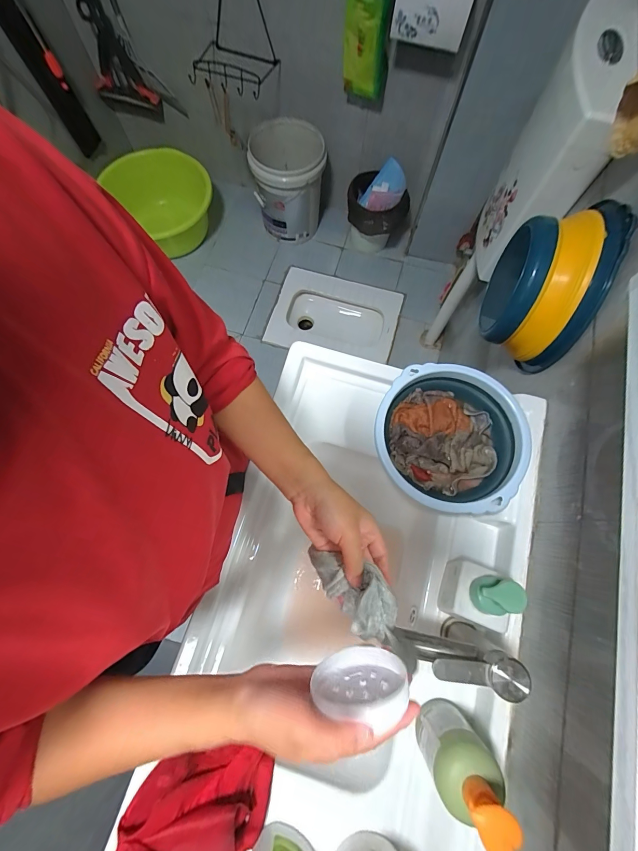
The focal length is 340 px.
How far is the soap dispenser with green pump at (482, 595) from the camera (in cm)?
46.1
